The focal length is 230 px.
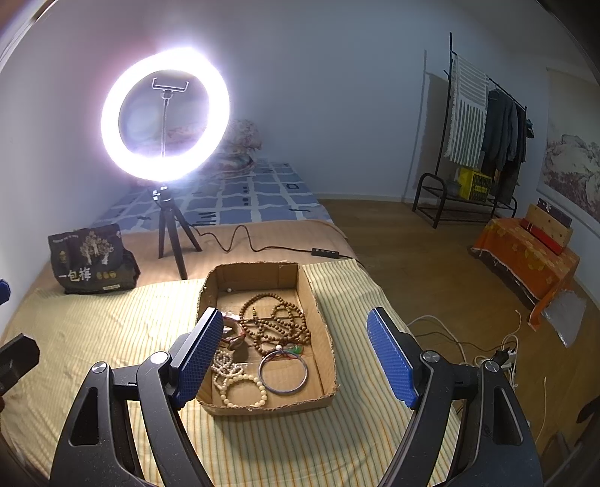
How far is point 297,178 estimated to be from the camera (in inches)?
48.52

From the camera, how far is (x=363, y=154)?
1.725m

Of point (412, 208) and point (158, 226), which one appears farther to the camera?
point (412, 208)

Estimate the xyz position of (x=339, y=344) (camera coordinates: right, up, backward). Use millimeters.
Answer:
(72, -154, -347)

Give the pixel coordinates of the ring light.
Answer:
[165, 116]

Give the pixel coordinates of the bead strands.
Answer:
(273, 322)

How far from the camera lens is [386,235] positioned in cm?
141.1

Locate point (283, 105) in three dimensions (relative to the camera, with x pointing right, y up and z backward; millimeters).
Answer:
(-82, 1028, -1423)

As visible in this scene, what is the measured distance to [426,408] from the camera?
4.7 centimetres

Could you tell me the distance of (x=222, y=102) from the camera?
35.4cm

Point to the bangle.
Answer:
(283, 375)

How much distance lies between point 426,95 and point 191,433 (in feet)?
7.917

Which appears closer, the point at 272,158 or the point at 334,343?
the point at 334,343

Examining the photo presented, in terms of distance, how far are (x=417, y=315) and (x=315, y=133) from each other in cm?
141.1

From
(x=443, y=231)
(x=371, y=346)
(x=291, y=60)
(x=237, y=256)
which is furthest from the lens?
(x=443, y=231)

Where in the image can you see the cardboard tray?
(317, 299)

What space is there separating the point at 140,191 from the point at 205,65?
989 mm

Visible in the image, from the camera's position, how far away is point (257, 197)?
0.945m

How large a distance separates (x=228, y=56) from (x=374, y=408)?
188.3 centimetres

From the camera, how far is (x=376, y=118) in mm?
1563

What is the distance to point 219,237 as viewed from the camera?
0.620 metres

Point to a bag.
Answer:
(90,258)
